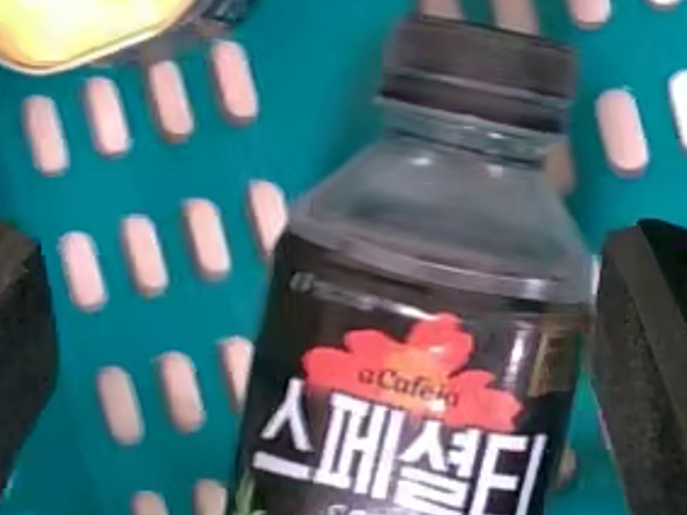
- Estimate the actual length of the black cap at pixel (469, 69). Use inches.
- Best guess, 1.5 inches.
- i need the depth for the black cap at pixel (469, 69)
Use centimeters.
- About 18.4 centimeters.
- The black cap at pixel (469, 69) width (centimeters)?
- Around 1.8 centimeters, I'd say.
